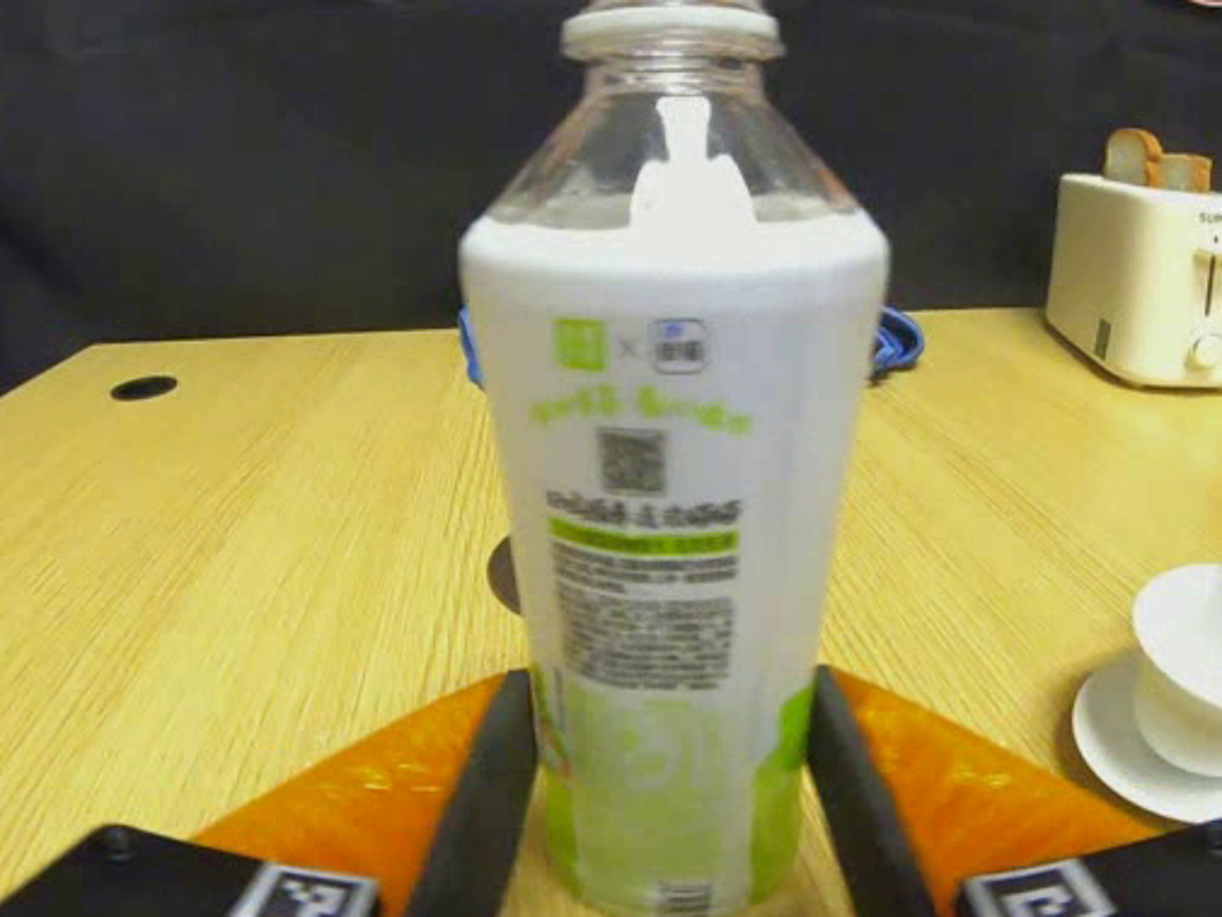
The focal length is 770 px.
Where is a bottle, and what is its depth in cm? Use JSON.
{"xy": [669, 255], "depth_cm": 8.5}
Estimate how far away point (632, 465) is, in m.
0.093
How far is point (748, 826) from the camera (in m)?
0.117
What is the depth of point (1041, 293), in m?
0.710
